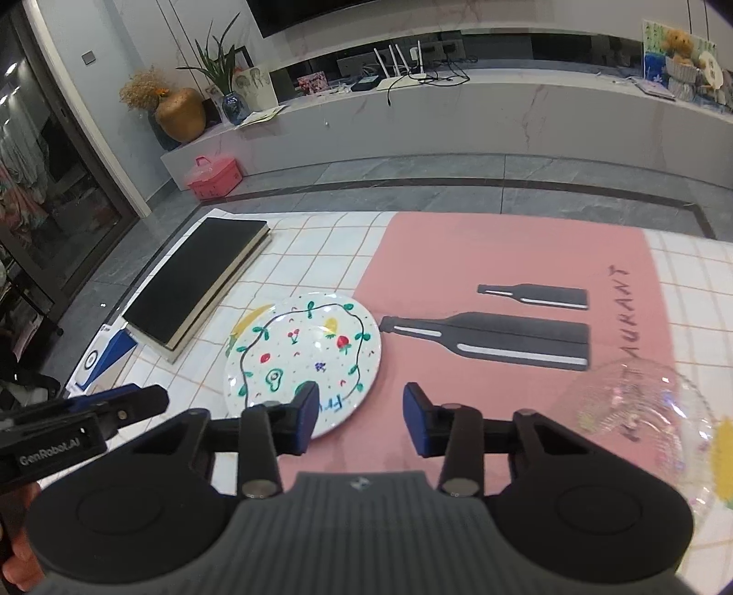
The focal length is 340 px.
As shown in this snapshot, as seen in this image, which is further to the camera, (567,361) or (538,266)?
(538,266)

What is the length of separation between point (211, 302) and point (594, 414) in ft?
1.334

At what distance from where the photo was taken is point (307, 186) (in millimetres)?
1454

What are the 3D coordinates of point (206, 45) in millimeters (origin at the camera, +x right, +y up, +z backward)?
(-860, 1462, -1343)

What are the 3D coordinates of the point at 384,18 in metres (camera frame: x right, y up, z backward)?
(0.103, 1.259, -1.097)

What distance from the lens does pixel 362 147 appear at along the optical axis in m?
1.417

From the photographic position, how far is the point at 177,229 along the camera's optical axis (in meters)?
1.668

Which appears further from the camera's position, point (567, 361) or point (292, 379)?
point (292, 379)

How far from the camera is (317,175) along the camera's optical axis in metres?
1.496

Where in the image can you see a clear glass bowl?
(641, 412)

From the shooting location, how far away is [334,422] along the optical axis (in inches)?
9.63

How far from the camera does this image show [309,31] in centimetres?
123.2

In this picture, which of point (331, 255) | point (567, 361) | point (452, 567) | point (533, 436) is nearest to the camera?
point (452, 567)

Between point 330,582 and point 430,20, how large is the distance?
163.0cm

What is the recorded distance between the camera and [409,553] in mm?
40

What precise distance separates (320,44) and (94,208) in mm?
2054

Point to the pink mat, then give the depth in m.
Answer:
[504,284], 0.293 m

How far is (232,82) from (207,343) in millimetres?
1787

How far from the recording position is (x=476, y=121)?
113.3 centimetres
